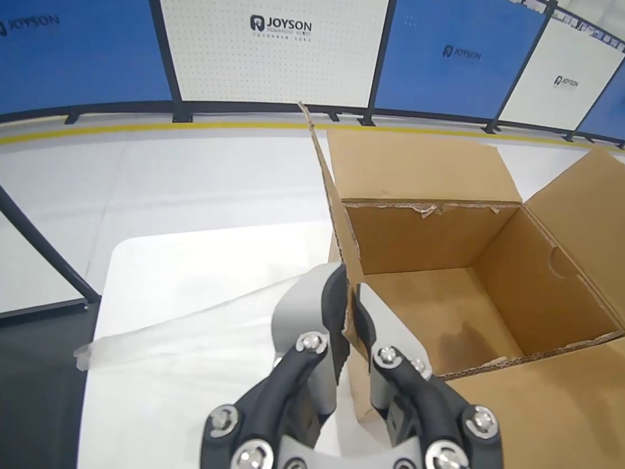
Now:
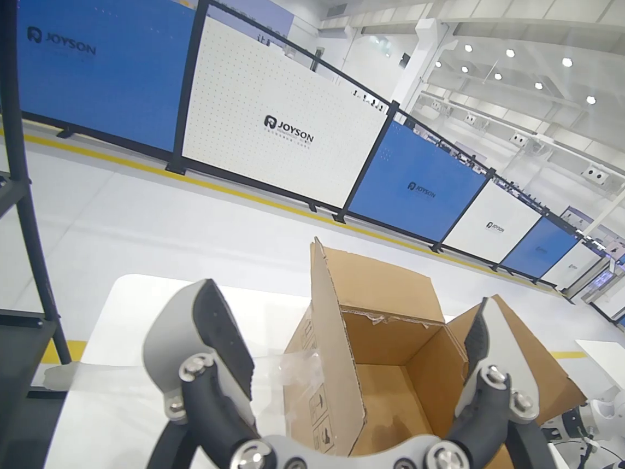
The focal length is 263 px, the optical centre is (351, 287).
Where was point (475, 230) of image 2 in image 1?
[540, 92]
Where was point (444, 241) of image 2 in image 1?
[501, 116]
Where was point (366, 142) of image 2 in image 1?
[378, 8]
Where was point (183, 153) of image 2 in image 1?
[183, 97]
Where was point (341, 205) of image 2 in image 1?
[365, 103]
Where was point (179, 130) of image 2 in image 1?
[169, 72]
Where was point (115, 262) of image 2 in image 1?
[156, 230]
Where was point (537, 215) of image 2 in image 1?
[620, 54]
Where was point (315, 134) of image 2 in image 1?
[312, 19]
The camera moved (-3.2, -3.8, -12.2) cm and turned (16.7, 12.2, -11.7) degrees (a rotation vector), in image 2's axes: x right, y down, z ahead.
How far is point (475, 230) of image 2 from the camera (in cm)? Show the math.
Match in image 1: (540, 92)
Lens distortion: too large to triangulate
Estimated depth ≈ 345.7 cm
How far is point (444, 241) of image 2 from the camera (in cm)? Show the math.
Match in image 1: (501, 116)
Lens distortion: too large to triangulate
Estimated depth ≈ 341.5 cm
